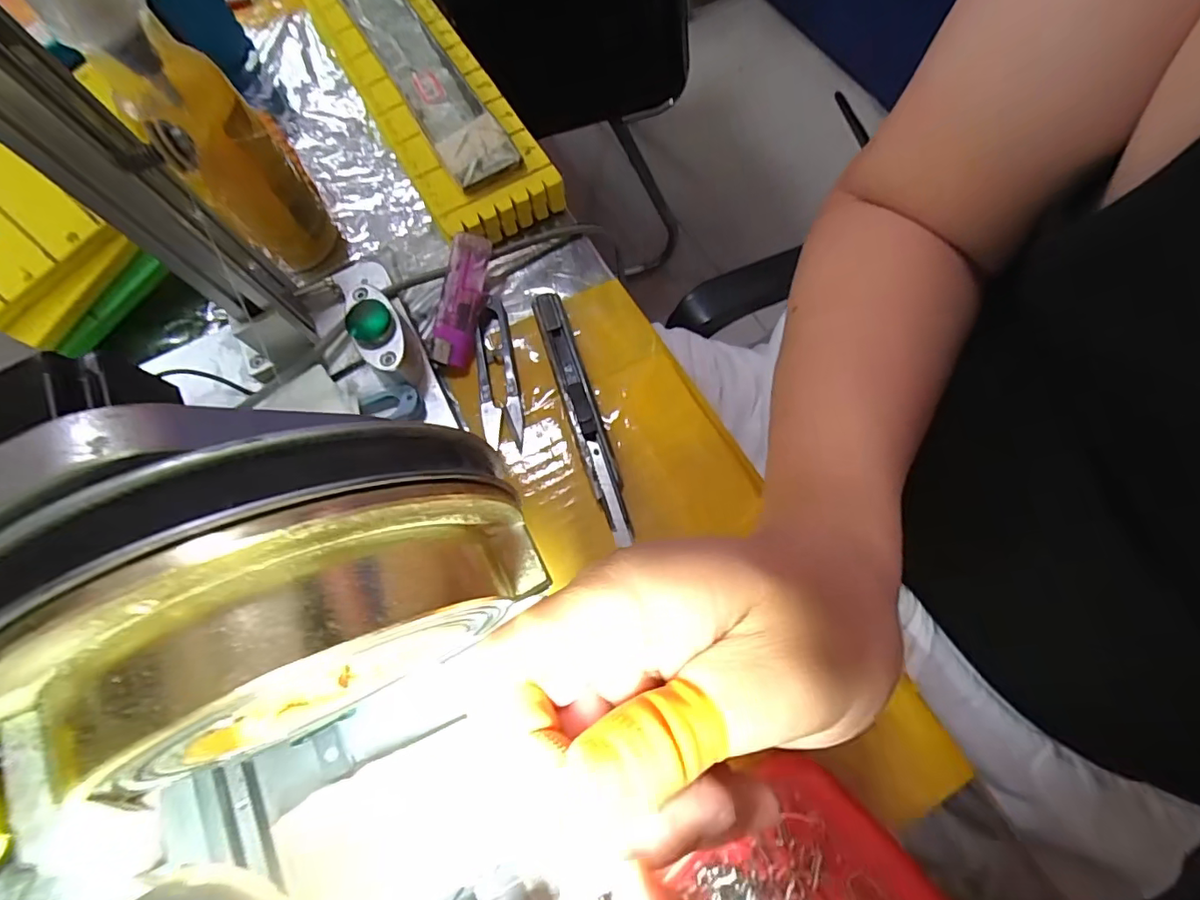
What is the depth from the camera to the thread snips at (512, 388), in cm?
32.2
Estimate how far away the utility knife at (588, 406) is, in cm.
29.9
